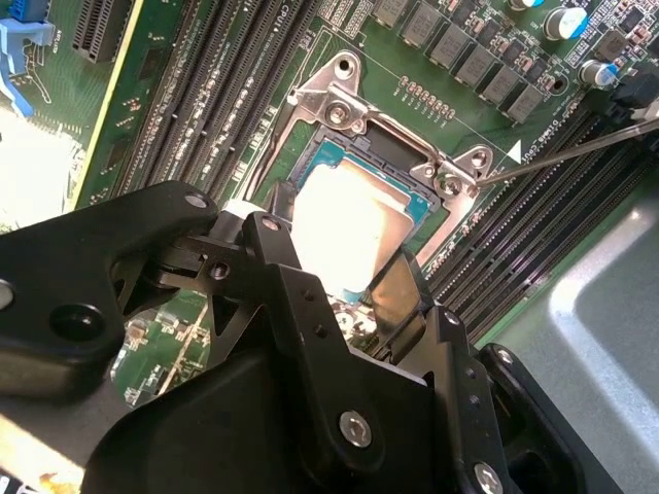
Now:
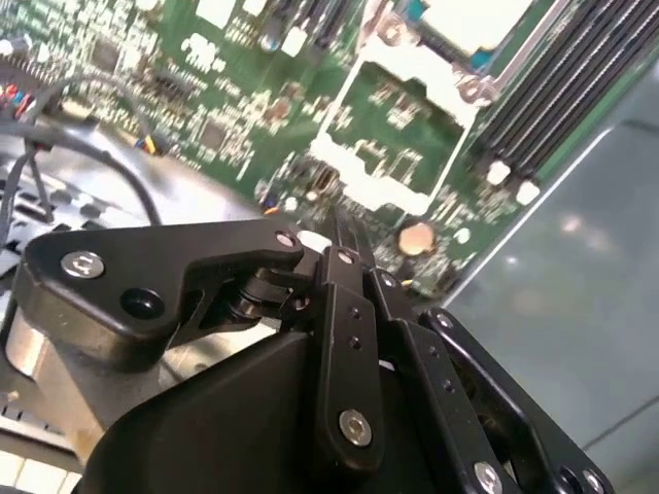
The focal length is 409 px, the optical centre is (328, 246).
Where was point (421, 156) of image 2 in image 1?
hidden
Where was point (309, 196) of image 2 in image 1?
hidden
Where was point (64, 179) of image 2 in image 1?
out of view
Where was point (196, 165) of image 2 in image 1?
hidden
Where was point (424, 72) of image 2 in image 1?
hidden
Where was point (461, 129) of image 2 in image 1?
hidden
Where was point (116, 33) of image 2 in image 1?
out of view
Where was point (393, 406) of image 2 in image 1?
on the gripper
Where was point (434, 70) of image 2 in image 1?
hidden
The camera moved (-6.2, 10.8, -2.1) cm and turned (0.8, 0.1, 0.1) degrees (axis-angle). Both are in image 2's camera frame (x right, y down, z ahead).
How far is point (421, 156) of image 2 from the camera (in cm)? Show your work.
Same point in image 1: hidden, so can't triangulate
Estimated depth ≈ 21.1 cm
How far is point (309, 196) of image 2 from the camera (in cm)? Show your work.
Same point in image 1: hidden, so can't triangulate
Estimated depth ≈ 21.7 cm
